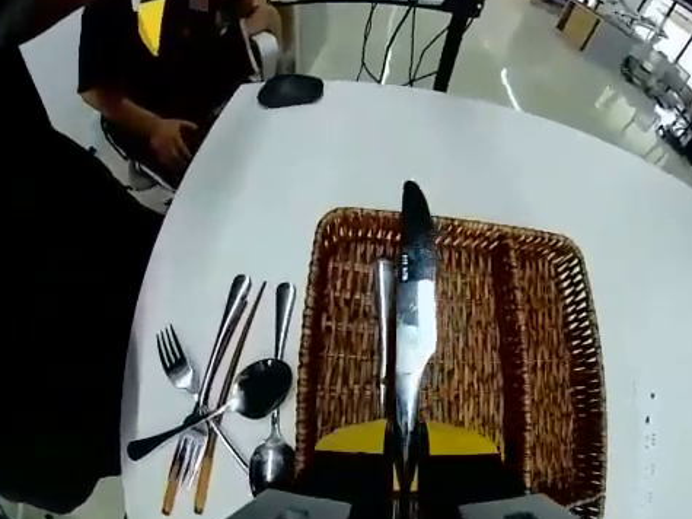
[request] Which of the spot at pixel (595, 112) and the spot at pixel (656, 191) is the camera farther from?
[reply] the spot at pixel (595, 112)
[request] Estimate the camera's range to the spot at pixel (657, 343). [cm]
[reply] 23.8 cm
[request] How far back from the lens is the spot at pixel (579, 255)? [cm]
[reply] 23.6 cm
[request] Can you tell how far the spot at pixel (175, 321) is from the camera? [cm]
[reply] 26.8 cm
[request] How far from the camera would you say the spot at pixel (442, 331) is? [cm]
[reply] 25.4 cm
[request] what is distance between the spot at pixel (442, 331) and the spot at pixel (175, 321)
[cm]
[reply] 25.6 cm
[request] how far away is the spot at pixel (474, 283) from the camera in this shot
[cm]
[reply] 27.4 cm
